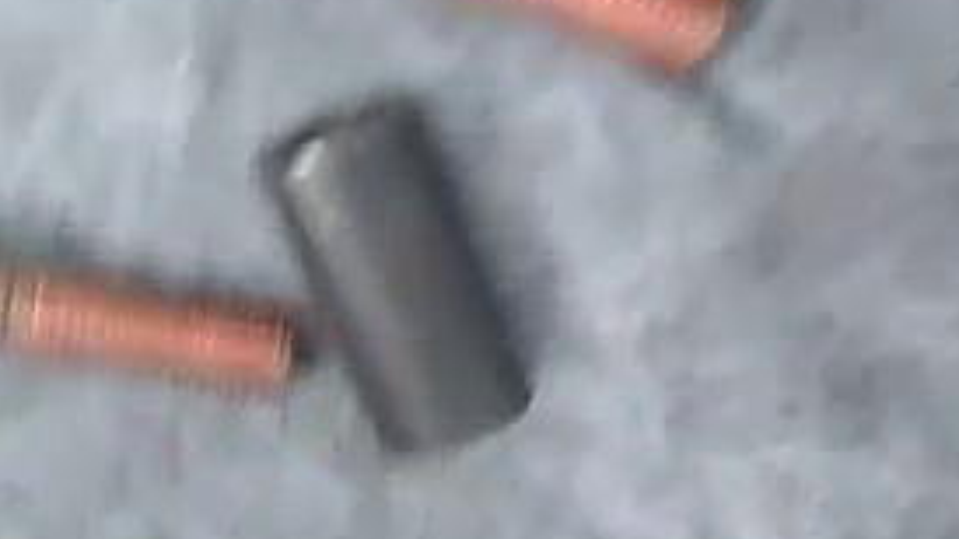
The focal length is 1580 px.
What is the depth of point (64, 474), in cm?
19.0
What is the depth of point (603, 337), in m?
0.180
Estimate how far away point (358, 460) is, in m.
0.187
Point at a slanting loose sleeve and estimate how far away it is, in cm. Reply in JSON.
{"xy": [400, 316], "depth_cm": 16.3}
